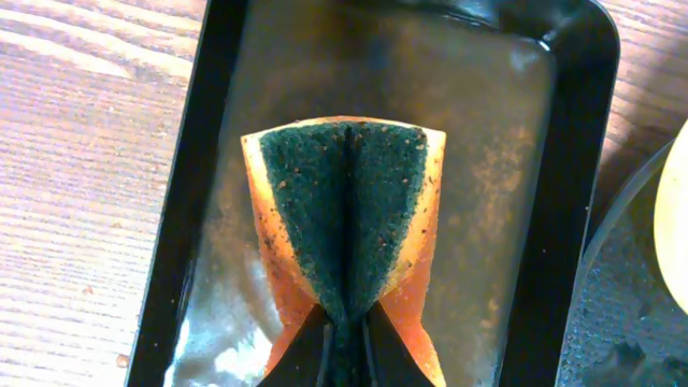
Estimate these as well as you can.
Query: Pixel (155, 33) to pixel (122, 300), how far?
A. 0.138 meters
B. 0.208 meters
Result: A
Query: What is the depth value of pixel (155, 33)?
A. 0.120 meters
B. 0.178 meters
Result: B
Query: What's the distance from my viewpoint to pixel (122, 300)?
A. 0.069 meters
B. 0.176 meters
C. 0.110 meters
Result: B
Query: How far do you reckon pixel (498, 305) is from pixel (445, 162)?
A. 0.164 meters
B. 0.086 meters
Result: B
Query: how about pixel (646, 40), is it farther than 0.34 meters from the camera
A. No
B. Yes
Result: A
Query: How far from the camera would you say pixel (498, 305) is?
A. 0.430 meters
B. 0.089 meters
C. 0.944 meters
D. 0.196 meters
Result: D
